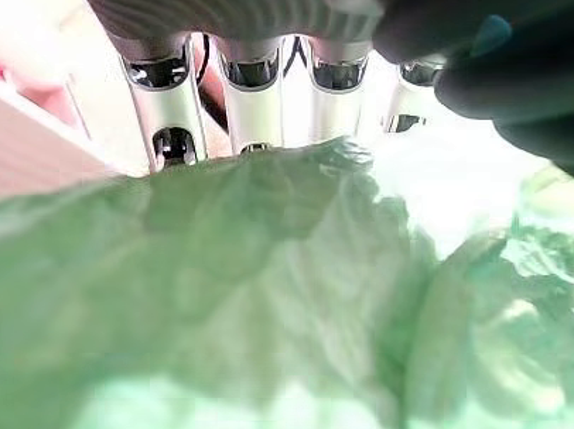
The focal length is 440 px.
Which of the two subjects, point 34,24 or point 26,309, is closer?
point 26,309

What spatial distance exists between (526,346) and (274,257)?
4.9 centimetres

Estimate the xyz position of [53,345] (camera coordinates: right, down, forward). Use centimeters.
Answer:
(-4.1, 2.3, 7.6)

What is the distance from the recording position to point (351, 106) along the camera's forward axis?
0.134 m

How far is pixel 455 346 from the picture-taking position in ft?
0.234

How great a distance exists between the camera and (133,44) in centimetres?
9.5

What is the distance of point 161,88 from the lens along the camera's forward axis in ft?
0.359

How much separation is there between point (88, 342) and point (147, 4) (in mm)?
60

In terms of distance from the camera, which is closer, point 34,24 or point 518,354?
point 518,354

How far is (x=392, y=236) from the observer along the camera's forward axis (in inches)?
3.70

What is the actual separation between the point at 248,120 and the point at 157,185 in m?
0.041

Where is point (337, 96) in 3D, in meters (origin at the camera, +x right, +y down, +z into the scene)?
(0.014, -0.033, 0.130)

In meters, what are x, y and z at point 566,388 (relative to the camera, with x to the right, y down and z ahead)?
(0.048, 0.030, 0.073)

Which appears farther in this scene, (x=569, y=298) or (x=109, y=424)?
(x=569, y=298)

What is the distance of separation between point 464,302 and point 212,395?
5.0 cm

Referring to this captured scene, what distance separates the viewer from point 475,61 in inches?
2.26

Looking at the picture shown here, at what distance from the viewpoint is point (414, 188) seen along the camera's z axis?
102mm

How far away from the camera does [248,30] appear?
0.282 feet

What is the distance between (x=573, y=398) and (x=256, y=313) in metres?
0.056

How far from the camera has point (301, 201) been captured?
3.84 inches

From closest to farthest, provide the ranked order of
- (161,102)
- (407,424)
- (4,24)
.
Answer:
1. (407,424)
2. (161,102)
3. (4,24)

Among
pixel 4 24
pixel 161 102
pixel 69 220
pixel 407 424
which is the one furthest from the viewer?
pixel 4 24

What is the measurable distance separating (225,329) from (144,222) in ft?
0.094
